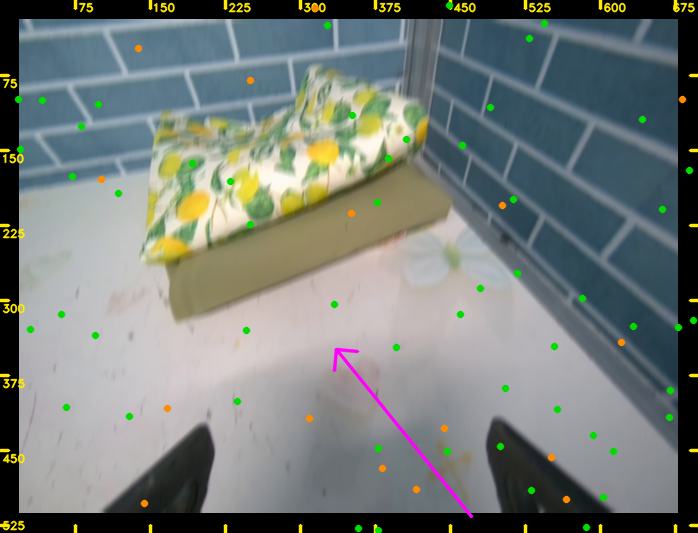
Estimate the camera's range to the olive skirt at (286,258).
Around 207 millimetres.
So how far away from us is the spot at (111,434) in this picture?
Around 159 millimetres.
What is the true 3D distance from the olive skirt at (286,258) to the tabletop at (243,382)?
Around 84 millimetres.
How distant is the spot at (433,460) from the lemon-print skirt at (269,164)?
Around 207 millimetres.
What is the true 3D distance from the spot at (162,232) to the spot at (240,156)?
Around 78 millimetres.
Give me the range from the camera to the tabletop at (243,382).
Around 178 millimetres.
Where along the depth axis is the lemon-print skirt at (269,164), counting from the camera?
Around 207 millimetres.
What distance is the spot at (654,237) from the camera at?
Around 202 millimetres.
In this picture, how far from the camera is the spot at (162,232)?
Around 199 millimetres.
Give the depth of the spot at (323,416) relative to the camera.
Around 163 millimetres.
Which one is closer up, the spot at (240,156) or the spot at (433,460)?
The spot at (433,460).
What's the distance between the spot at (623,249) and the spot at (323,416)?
Around 257 millimetres.
